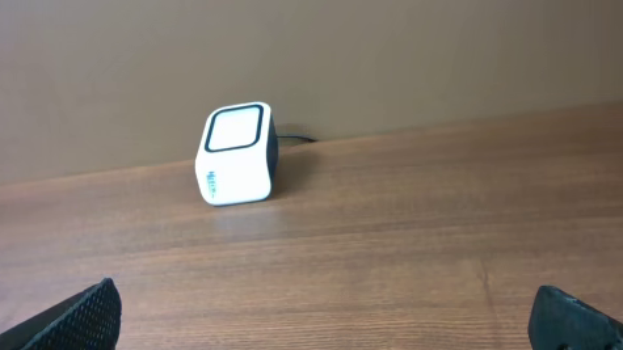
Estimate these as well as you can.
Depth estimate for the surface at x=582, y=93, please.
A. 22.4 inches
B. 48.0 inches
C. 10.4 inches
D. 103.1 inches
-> A. 22.4 inches
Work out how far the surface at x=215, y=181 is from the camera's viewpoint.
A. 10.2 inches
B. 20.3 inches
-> B. 20.3 inches
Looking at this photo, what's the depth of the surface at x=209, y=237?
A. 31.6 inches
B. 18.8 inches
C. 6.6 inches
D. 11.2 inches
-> B. 18.8 inches
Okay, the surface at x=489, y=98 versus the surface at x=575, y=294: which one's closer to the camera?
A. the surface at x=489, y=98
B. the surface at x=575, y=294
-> B. the surface at x=575, y=294
